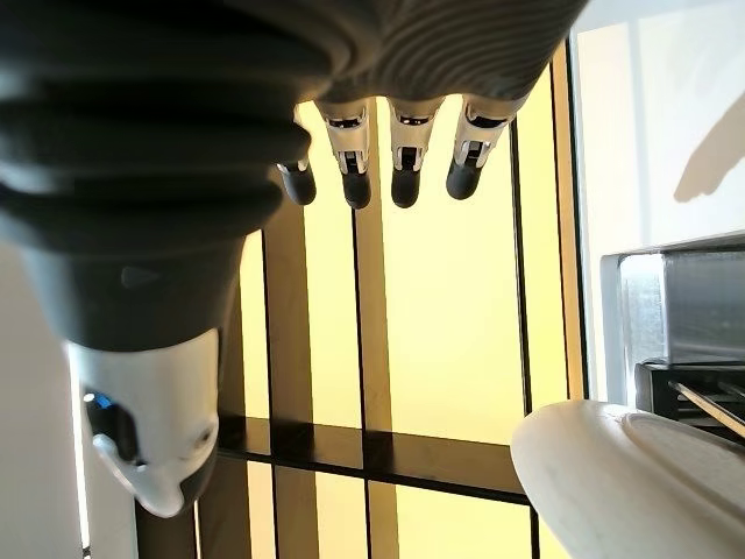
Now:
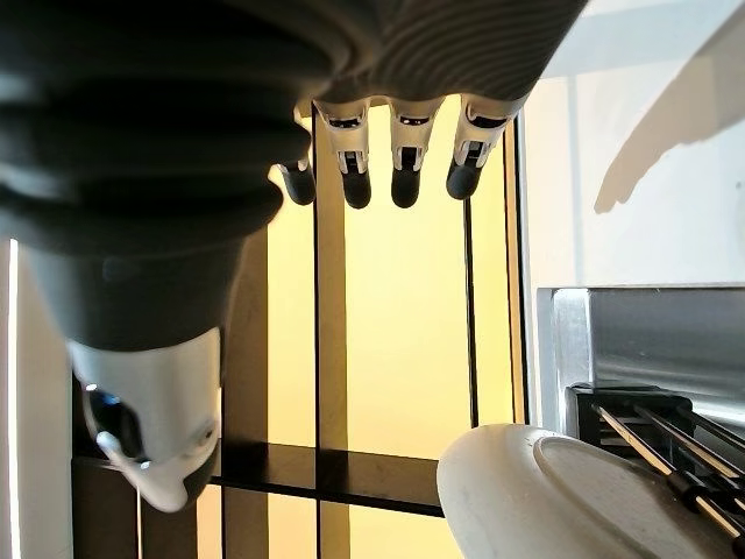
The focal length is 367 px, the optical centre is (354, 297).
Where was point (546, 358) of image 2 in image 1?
[612, 333]
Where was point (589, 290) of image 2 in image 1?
[664, 255]
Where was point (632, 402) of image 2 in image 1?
[716, 378]
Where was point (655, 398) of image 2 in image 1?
[743, 374]
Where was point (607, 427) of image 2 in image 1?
[687, 406]
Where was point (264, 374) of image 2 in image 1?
[308, 357]
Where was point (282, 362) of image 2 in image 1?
[325, 345]
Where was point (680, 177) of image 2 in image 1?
out of view
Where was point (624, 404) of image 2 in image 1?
[706, 380]
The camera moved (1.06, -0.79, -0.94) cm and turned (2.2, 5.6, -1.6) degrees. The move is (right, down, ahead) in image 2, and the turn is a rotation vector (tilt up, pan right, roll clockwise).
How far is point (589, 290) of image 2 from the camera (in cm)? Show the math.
Match in image 1: (664, 255)
Lens distortion: small
Without the rotation = (664, 255) rotated by (-2.2, -5.6, 1.6) degrees = (607, 279)
Shift in x = 607 - 589 = 18 px
Pixels from centre = 607 - 354 = 253 px
Depth = (focal length × move right - pixels from centre × move ahead) / shift = (367 × 1.06 - 253 × (-0.94)) / 18 = (389.02 - (-237.82)) / 18 = 626.84 / 18 = 34.8 cm
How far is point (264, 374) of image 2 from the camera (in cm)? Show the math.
Match in image 1: (308, 357)
Lens distortion: small
Without the rotation = (308, 357) rotated by (-2.2, -5.6, 1.6) degrees = (269, 371)
Shift in x = 269 - 264 = 5 px, too small to triangulate
Depth by eye ≈ 74.9 cm
